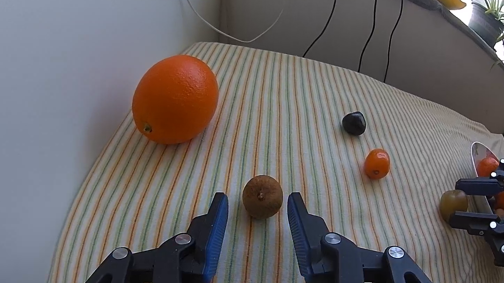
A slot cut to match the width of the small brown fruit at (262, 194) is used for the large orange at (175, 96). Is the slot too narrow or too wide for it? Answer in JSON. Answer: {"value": "too narrow"}
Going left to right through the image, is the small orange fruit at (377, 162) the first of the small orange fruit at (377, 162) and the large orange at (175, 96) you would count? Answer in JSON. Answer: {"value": "no"}
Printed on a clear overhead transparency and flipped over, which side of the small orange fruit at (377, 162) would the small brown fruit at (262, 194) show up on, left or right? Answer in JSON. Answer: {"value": "right"}
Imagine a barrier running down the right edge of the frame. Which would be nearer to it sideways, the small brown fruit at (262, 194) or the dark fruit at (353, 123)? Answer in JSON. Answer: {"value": "the dark fruit"}
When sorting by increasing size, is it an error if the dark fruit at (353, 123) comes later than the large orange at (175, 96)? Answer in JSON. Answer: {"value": "yes"}
